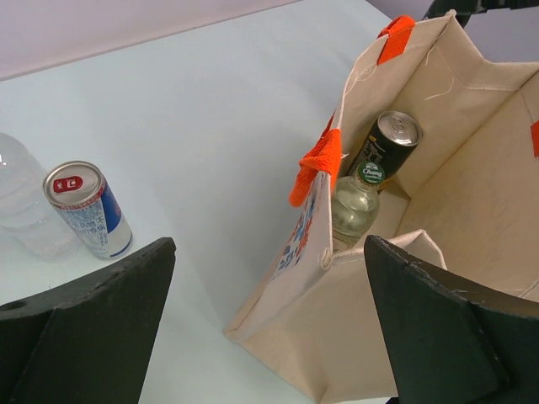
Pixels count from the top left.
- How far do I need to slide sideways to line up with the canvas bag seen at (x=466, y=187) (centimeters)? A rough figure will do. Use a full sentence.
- The lateral shift required before the jaws line up with the canvas bag seen at (x=466, y=187) is 22 cm to the right.
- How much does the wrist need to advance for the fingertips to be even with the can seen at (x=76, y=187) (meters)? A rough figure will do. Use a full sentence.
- Only counting the approach direction, the can seen at (x=76, y=187) is forward of the fingertip plane by 0.13 m.
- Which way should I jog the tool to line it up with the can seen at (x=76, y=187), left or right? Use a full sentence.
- The side of the gripper that the can seen at (x=76, y=187) is on is the left.
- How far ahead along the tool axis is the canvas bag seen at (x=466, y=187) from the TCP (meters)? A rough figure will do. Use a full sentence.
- Only counting the approach direction, the canvas bag seen at (x=466, y=187) is forward of the fingertip plane by 0.16 m.
